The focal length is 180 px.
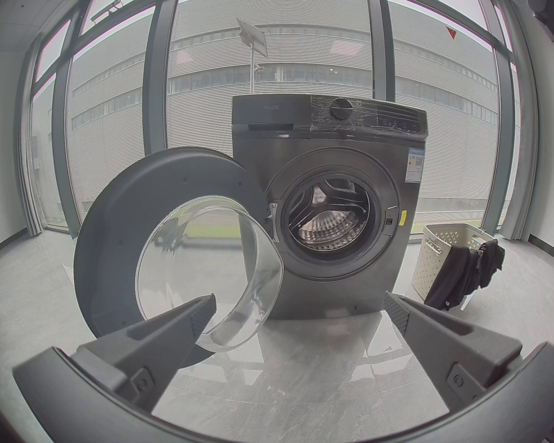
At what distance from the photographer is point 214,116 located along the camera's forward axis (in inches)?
40.01

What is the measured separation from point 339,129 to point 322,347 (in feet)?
2.499

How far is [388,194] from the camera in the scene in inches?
19.52

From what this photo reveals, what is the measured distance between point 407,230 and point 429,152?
3.262 ft

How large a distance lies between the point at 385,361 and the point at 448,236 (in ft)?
2.487

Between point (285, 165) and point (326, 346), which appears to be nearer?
point (285, 165)

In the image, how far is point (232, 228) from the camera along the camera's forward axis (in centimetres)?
38.1

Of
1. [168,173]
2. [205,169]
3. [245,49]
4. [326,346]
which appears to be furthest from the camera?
[245,49]

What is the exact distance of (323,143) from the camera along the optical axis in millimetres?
447

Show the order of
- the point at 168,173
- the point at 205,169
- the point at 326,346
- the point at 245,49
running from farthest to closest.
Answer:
the point at 245,49 > the point at 326,346 > the point at 205,169 > the point at 168,173

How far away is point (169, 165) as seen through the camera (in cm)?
23.6

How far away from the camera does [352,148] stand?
44.4cm

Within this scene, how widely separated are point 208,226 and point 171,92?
4.077 feet

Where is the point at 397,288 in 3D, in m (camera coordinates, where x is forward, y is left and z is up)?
(0.835, -0.651, -0.384)

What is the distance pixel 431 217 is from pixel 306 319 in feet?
4.439

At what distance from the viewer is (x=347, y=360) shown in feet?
1.764

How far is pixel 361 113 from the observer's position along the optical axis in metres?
0.401

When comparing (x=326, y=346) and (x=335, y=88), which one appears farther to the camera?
(x=335, y=88)

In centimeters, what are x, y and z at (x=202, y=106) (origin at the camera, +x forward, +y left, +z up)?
(99.2, 50.4, 73.6)

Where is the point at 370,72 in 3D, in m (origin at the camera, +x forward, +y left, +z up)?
(0.820, -0.586, 0.957)

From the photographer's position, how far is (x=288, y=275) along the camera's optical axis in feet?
2.053

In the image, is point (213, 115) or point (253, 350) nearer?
point (253, 350)

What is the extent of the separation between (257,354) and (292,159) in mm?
698
